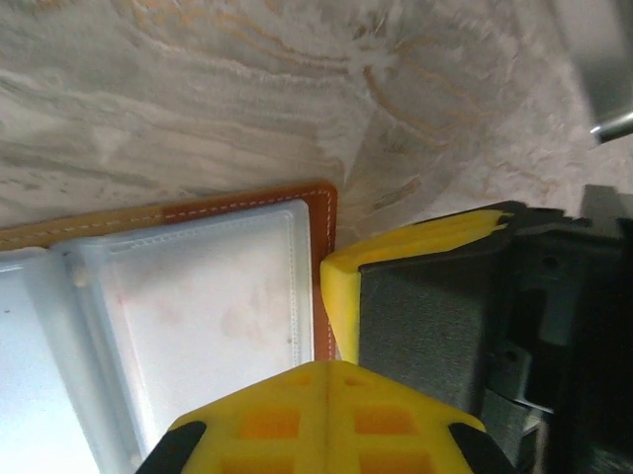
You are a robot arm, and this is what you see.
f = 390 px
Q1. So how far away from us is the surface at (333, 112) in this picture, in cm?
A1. Close to 12.6 centimeters.

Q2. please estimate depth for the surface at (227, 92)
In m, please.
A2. 0.108 meters or so.

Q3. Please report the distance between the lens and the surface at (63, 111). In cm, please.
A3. It's roughly 9.1 centimeters from the lens.

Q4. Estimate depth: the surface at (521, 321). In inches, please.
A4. It's 3.6 inches away.

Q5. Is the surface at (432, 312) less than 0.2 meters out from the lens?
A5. Yep

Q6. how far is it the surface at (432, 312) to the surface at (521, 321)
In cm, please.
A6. I'd say 2.1 centimeters.

